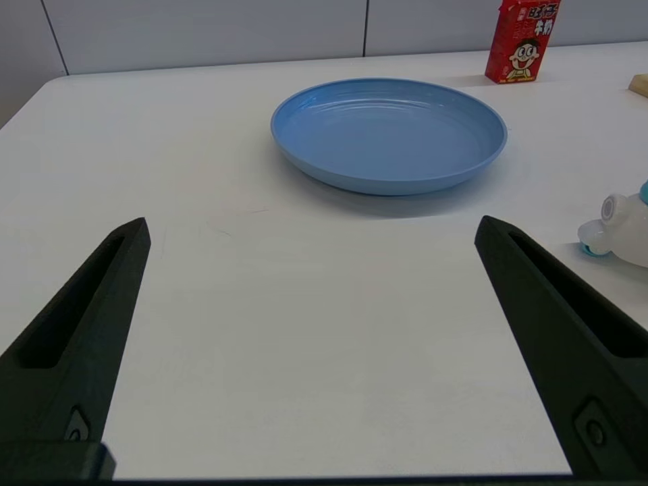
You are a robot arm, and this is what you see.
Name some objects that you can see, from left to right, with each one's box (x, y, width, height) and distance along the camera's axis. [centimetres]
- blue plate: [271, 78, 236, 118]; 39.9 cm
- red milk carton: [485, 0, 75, 84]; 46.5 cm

